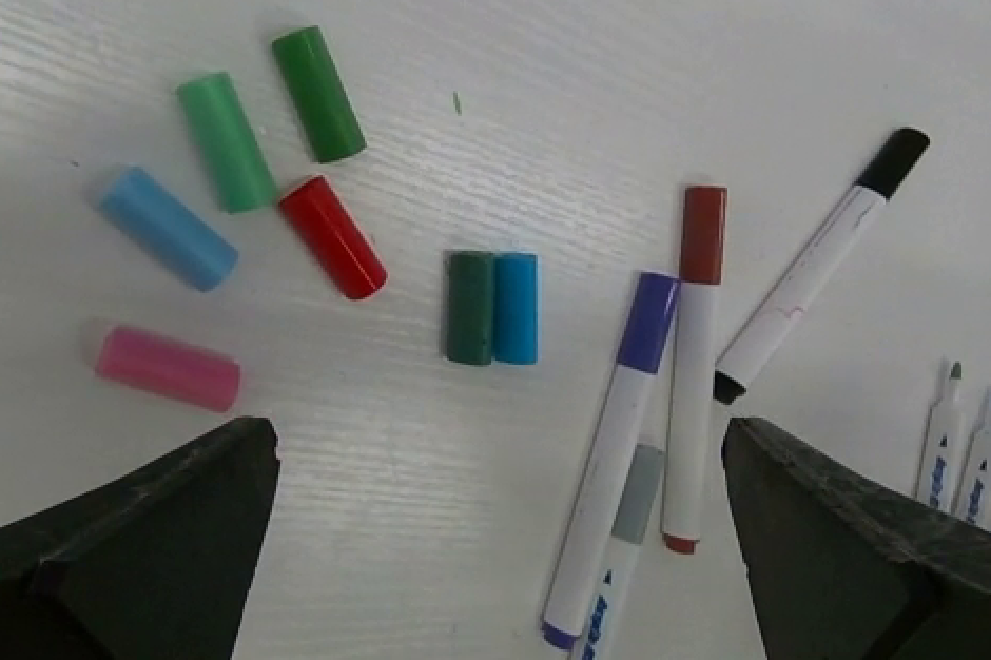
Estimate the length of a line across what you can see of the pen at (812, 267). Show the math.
Physical span ≈ 12.1 cm
Endpoints: (714, 397), (917, 130)
Span in the image = √((917 - 714)² + (397 - 130)²) = 335 px
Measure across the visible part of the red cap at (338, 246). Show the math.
Physical span ≈ 3.1 cm
Endpoints: (299, 189), (370, 293)
Span in the image = √((370 - 299)² + (293 - 189)²) = 126 px
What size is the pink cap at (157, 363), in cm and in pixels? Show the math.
Physical span ≈ 3.2 cm
Endpoints: (103, 347), (240, 390)
Span in the image = √((240 - 103)² + (390 - 347)²) = 144 px
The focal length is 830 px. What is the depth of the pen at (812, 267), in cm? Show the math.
Depth = focal length × physical span / span in the image = 830 × 12.1 / 335 = 30.0 cm
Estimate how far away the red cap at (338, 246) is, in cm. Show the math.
Depth = focal length × physical span / span in the image = 830 × 3.1 / 126 = 20.4 cm
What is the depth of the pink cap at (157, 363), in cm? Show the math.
Depth = focal length × physical span / span in the image = 830 × 3.2 / 144 = 18.4 cm
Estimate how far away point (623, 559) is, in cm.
26.5
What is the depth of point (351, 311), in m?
0.213
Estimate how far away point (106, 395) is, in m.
0.189
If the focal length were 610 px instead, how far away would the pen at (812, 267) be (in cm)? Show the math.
Depth = focal length × physical span / span in the image = 610 × 12.1 / 335 = 22.0 cm
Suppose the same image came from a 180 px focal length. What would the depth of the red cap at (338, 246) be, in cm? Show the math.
Depth = focal length × physical span / span in the image = 180 × 3.1 / 126 = 4.4 cm
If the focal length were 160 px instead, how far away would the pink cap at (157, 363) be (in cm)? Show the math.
Depth = focal length × physical span / span in the image = 160 × 3.2 / 144 = 3.6 cm
